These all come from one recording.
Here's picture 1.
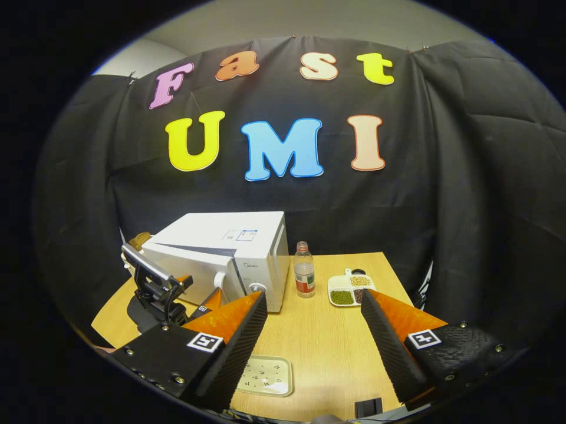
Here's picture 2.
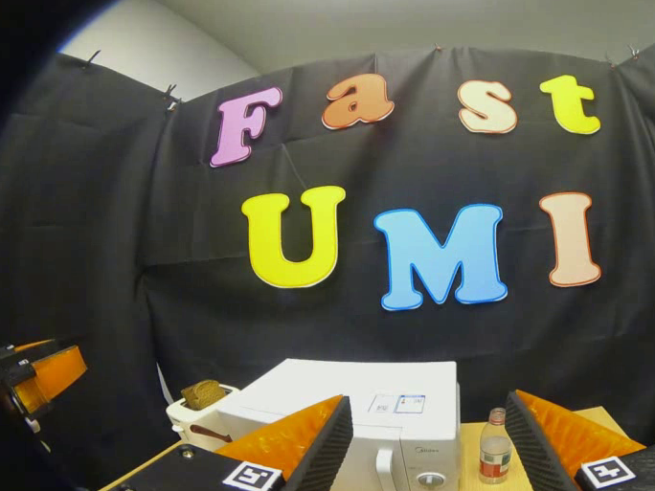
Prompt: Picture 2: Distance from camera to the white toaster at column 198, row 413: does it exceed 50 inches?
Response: No

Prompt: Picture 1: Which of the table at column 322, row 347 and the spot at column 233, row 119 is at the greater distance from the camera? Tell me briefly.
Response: The spot at column 233, row 119 is more distant.

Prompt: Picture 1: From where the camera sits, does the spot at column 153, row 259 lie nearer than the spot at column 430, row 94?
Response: Yes

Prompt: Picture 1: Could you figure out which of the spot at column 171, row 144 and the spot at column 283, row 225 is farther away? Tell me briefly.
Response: The spot at column 171, row 144 is more distant.

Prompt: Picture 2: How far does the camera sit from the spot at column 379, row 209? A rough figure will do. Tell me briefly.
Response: 33 inches, roughly.

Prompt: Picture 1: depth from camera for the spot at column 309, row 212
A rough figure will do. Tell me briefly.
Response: 33 inches from the camera.

